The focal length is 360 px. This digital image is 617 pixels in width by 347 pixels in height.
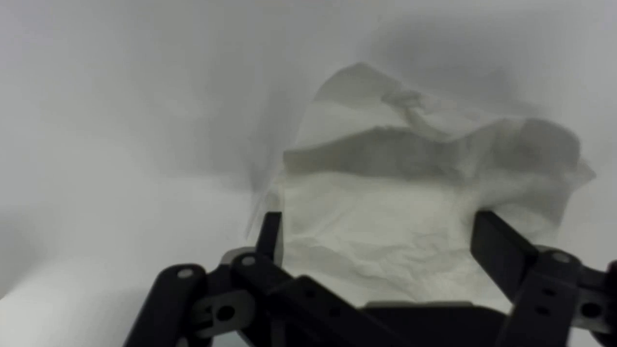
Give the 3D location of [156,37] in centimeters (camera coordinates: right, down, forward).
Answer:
(-6.2, -5.5, 14.5)

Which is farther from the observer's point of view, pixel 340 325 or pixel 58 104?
pixel 58 104

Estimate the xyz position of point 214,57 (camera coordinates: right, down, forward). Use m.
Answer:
(-0.039, -0.048, 0.148)

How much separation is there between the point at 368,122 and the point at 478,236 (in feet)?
0.226

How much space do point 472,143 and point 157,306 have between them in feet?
0.445

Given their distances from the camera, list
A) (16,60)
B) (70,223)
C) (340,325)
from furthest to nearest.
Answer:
(70,223) → (16,60) → (340,325)

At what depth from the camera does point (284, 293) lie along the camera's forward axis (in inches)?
3.58

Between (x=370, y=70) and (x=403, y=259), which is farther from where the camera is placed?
(x=403, y=259)

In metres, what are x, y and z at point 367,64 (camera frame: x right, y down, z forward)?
(0.025, -0.046, 0.149)

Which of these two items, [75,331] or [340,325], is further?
[75,331]

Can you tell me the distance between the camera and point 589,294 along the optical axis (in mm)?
110

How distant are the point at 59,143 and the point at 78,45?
4.3 centimetres

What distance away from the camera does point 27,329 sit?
0.600 ft

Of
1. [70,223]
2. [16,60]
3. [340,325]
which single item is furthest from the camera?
[70,223]

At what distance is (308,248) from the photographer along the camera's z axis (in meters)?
0.170

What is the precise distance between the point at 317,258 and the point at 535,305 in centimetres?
10.0

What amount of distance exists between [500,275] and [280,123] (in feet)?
0.353

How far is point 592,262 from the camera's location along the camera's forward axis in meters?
0.177

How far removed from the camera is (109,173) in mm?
161

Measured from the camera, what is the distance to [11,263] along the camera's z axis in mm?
173

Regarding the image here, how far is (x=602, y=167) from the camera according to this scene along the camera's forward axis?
163mm

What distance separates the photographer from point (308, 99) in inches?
6.02

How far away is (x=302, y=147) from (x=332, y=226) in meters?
0.041
